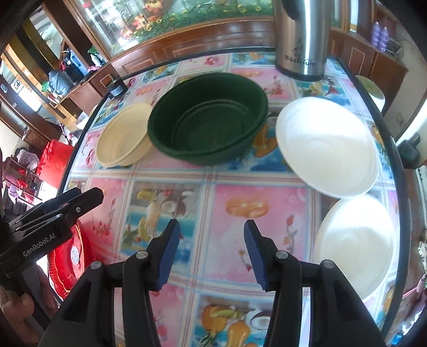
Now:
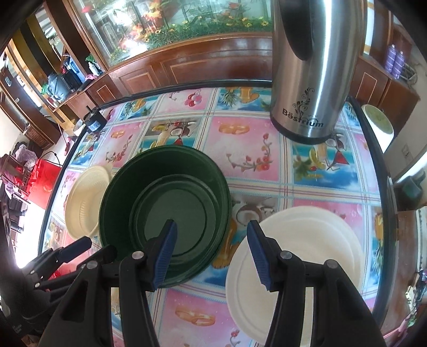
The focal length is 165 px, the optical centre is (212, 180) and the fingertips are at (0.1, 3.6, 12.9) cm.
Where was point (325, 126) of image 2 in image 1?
[317, 65]
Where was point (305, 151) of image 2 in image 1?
[306, 85]
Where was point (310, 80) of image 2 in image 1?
[301, 32]
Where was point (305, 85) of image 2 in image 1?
[298, 36]
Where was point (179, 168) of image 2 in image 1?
[217, 92]
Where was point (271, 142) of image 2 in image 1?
[280, 80]
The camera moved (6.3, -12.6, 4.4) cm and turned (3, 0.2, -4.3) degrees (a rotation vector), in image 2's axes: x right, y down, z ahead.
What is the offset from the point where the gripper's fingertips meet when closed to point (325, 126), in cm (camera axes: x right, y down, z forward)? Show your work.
In image 1: (317, 65)
Lens distortion: too large to triangulate
Estimated depth ≈ 19.1 cm
Right of the camera ≈ 16.9 cm
Down from the camera ≈ -8.0 cm
Offset = (right, down, depth) − fingertips = (16.9, -8.0, 19.1) − (0.1, 3.6, 12.9) = (16.8, -11.6, 6.2) cm
If I closed now, would that point be between the fingertips? no
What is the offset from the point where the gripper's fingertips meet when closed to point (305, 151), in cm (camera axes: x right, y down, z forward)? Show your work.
In image 1: (306, 85)
Lens distortion: too large to triangulate
Estimated depth ≈ 22.9 cm
Right of the camera ≈ 14.9 cm
Down from the camera ≈ -4.6 cm
Offset = (right, down, depth) − fingertips = (14.9, -4.6, 22.9) − (0.1, 3.6, 12.9) = (14.8, -8.2, 10.0) cm
If I closed now, would that point be between the fingertips? no
